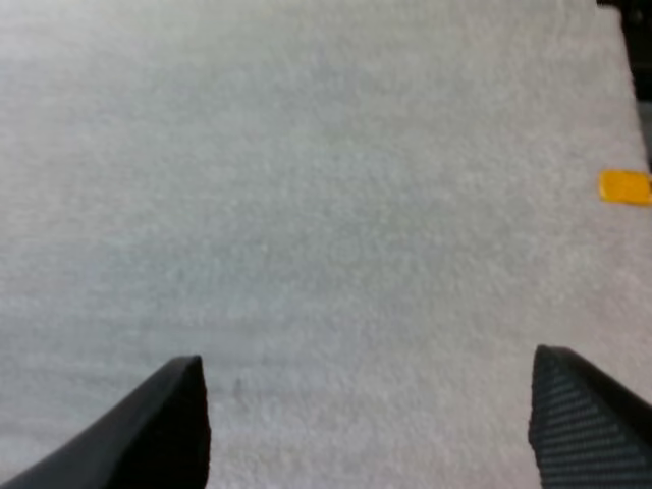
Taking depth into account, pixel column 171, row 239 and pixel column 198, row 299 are 59 millimeters apart.
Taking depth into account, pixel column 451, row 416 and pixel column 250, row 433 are 126 millimeters apart.
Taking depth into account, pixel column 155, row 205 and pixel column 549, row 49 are 361 millimeters apart.
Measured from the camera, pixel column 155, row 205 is 497 millimeters away.
